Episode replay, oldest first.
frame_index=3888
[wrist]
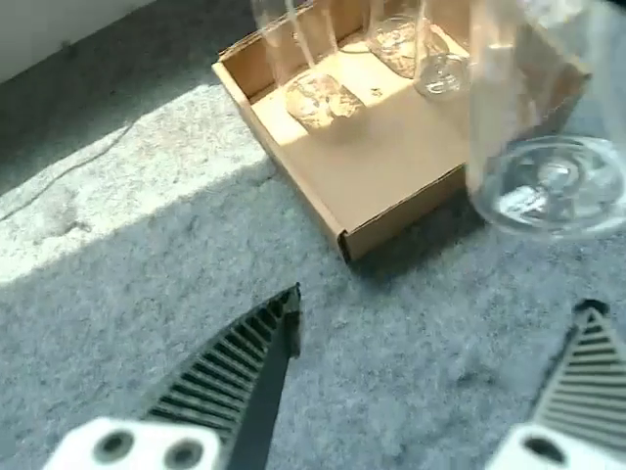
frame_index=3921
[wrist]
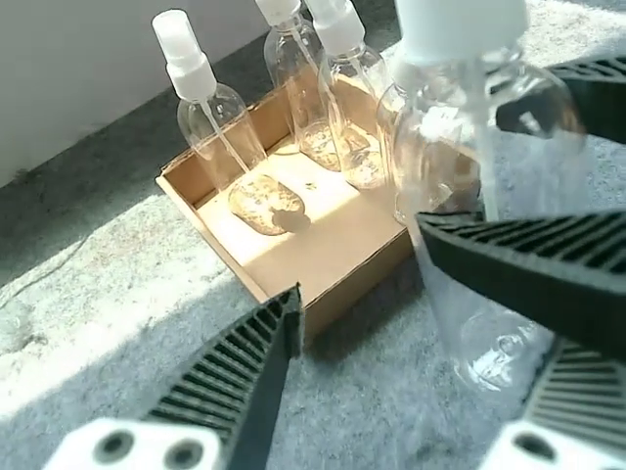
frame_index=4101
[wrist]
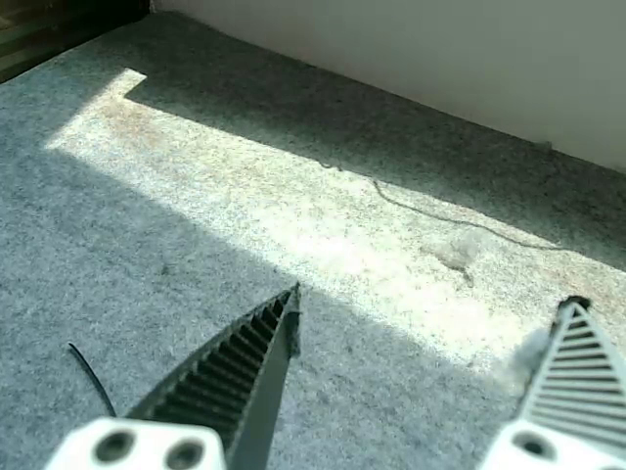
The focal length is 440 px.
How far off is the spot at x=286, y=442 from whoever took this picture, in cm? Around 22 centimetres
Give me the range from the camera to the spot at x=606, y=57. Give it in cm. Around 33 centimetres
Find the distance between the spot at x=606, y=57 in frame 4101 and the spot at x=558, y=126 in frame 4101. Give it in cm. Around 7 centimetres
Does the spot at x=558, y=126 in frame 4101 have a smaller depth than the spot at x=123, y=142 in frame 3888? No
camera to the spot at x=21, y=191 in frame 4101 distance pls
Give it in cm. Around 32 centimetres
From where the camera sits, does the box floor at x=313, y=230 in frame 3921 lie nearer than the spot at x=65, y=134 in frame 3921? Yes
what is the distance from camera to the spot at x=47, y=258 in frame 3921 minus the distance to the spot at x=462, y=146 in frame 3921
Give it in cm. Around 23 centimetres
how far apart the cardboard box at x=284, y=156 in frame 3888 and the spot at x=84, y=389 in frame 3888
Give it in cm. Around 17 centimetres
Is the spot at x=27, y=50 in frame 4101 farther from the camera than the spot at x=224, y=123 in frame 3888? Yes
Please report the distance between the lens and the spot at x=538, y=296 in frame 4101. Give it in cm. Around 29 centimetres
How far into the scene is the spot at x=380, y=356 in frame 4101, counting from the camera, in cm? Around 26 centimetres
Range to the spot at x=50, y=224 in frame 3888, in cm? Around 31 centimetres
